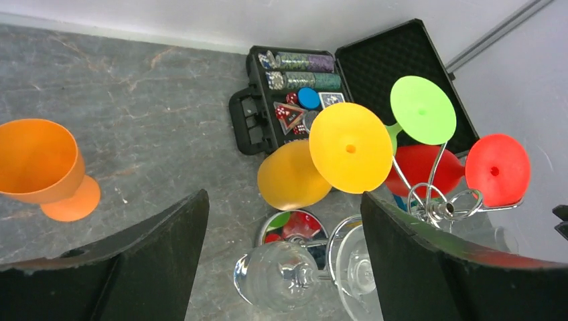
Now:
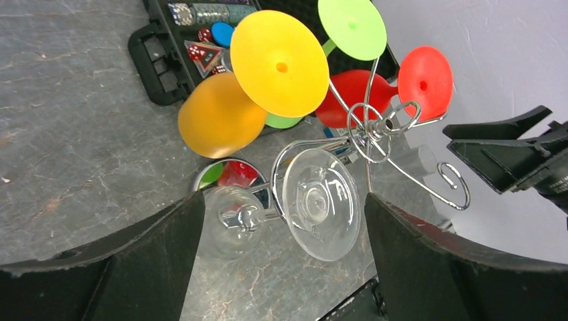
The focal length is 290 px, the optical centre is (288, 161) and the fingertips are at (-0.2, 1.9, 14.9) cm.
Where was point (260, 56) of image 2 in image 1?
[333, 139]
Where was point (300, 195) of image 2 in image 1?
[352, 264]
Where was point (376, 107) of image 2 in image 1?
[440, 188]
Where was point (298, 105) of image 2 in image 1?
[360, 183]
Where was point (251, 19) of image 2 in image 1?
[329, 109]
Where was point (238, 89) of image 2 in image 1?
[311, 161]
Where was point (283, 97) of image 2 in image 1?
[348, 175]
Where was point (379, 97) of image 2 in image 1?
[447, 175]
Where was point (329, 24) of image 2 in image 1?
[398, 109]
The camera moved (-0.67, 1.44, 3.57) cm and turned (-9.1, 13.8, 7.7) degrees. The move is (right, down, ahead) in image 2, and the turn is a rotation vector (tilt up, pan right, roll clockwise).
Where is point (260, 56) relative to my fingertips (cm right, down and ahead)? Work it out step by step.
Match in image 1: (333, 139)
Lens distortion: small
Without the rotation = (333, 139) rotated by (9.1, -13.8, -7.7) degrees = (256, 91)
Parallax in y = 91 - 56 = 35 px
Pixels from centre = 91 - 161 = -70 px
Depth = (focal length * move down - pixels from centre * move ahead) / parallax = (290 * 1.44 - (-70) * 3.57) / 35 = (417.6 - (-249.9)) / 35 = 667.5 / 35 = 19.1 cm
Right of the camera = (x - centre x) * depth / focal length = (260 - 288) * 19.1 / 290 = -1.8 cm
Down from the camera = (y - centre y) * depth / focal length = (56 - 161) * 19.1 / 290 = -6.9 cm
Offset = (right, down, depth) - fingertips = (-1.8, -6.9, 19.1) - (-0.2, 1.9, 14.9) = (-1.6, -8.8, 4.2) cm
Between the fingers? no
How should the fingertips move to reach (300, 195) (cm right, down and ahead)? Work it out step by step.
Match in image 1: (352, 264)
Lens distortion: small, but there's too little parallax to triangulate reliably
Estimated depth ~ 17.3 cm
Right of the camera = (x - centre x) * depth / focal length = (300 - 288) * 17.3 / 290 = 0.7 cm
Down from the camera = (y - centre y) * depth / focal length = (195 - 161) * 17.3 / 290 = 2.0 cm
Offset = (right, down, depth) - fingertips = (0.7, 2.0, 17.3) - (-0.2, 1.9, 14.9) = (0.9, 0.1, 2.4) cm
Between the fingers? no
